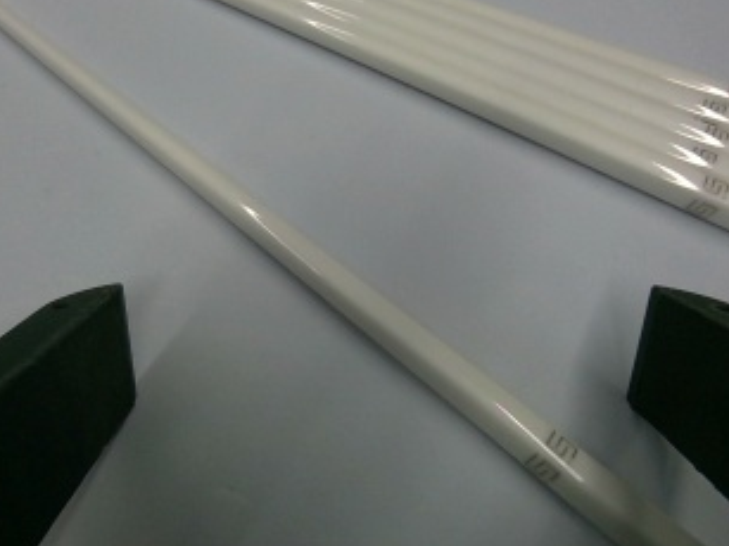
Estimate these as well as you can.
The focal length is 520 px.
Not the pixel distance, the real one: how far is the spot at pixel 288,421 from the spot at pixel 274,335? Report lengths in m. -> roughly 0.017 meters
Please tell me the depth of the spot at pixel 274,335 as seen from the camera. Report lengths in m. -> roughly 0.102 meters
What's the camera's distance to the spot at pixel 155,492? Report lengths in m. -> roughly 0.089 meters
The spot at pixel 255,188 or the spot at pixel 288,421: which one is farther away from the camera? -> the spot at pixel 255,188
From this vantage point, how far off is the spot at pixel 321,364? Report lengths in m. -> roughly 0.100 meters
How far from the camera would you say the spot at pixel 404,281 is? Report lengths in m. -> roughly 0.109 meters
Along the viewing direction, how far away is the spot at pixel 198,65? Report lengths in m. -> roughly 0.132 meters
